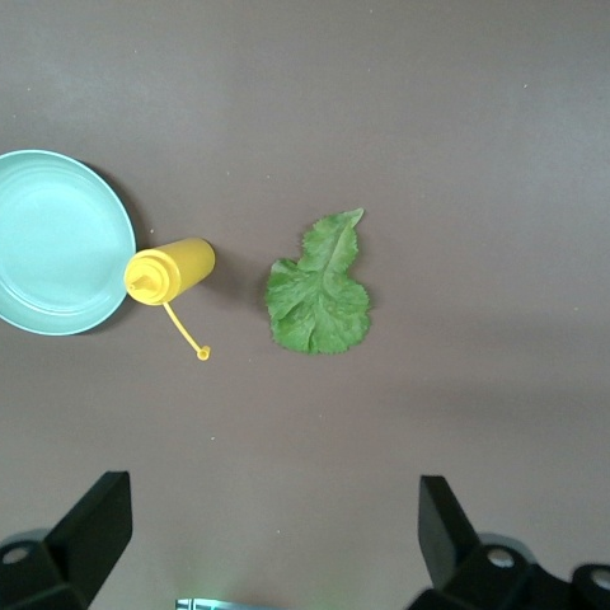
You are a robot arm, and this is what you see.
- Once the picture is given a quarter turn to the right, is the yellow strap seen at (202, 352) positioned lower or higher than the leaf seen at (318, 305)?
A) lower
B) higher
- B
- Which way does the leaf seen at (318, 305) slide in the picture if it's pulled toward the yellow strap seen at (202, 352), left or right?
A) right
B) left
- B
